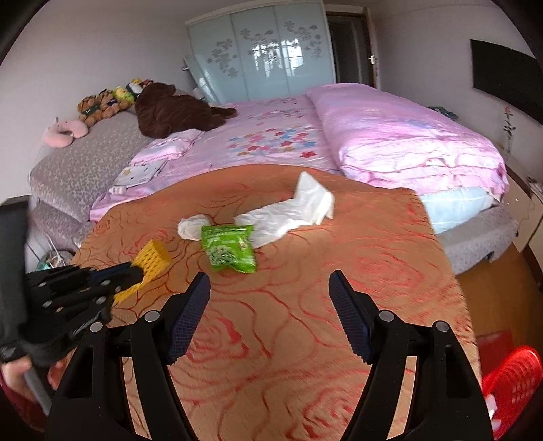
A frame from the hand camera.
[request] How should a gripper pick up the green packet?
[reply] Pinch it gently by an edge
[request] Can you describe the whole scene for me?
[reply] This is a bedroom with a large bed against the far side and a padded couch-like seat with soft toys on the left. In the foreground, several small items, including a packet and some crumpled white material, lie on a wide cloth-covered surface. Black gripper parts are visible at the bottom and left of the view.
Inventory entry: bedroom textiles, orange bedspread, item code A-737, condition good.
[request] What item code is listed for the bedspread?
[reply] A-737
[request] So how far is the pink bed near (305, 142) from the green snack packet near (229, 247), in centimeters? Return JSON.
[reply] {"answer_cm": 71.5}
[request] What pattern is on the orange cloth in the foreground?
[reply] Pink flowers
